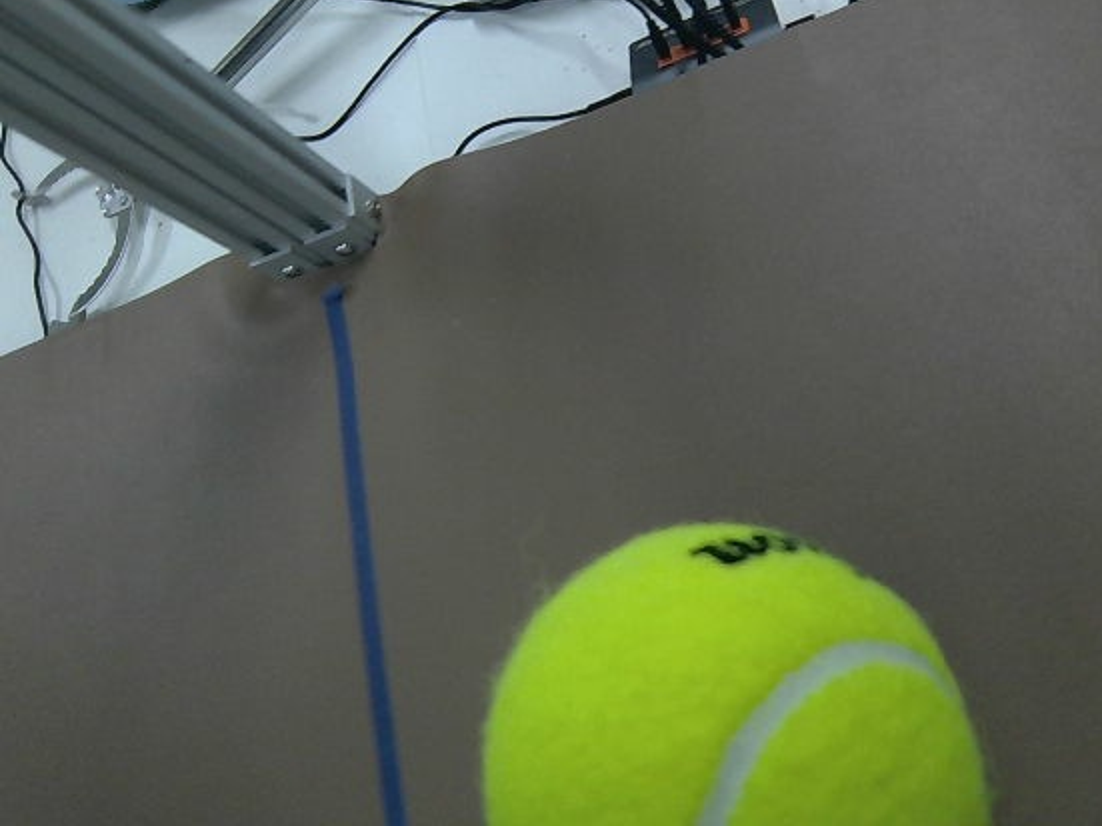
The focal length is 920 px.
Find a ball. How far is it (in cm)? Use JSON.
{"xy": [717, 677], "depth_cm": 11.1}
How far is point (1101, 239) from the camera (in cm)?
35.4
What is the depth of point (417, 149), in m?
0.635
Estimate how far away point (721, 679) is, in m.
0.112
